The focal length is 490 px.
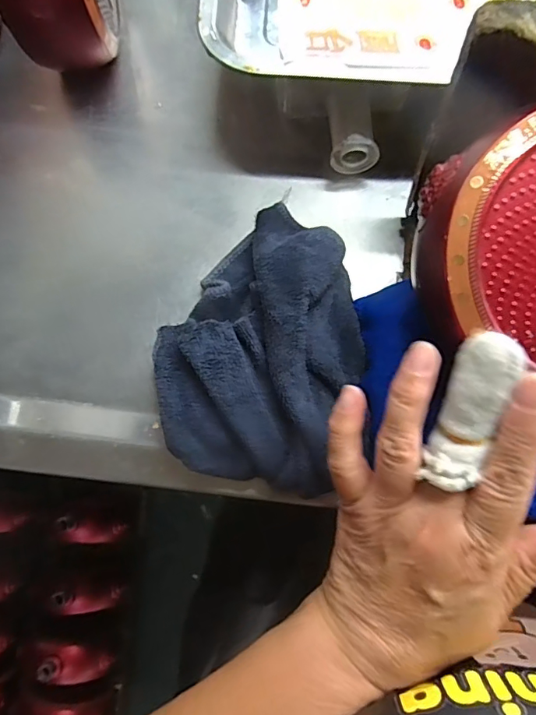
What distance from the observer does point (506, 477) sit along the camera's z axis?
201mm

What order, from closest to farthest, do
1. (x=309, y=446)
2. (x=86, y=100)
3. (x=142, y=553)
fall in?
(x=309, y=446) → (x=86, y=100) → (x=142, y=553)

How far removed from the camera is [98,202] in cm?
35.9

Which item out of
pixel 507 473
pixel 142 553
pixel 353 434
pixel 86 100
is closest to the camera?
pixel 507 473

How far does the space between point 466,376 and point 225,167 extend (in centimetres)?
23.8

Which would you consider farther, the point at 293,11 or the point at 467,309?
the point at 293,11

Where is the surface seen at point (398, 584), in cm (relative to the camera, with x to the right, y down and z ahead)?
(5.8, 10.2, 22.0)

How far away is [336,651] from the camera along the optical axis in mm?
229

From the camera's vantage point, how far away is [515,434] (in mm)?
198

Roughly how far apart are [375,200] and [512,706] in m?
0.292

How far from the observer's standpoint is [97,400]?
1.024ft

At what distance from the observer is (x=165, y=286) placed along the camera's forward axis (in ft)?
1.090

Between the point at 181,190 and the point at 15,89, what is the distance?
162 millimetres

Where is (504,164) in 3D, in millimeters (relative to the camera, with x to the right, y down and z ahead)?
(96, -78, 200)

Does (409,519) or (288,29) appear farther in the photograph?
(288,29)

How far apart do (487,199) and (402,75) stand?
0.122 metres

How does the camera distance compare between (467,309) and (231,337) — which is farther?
(231,337)

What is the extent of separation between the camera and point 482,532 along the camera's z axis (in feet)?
0.677

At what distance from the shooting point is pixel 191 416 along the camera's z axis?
26.8 centimetres

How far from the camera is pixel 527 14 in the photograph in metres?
0.209

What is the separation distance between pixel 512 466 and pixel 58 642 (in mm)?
764

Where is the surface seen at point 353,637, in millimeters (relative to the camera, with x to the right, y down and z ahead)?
(39, 129, 227)
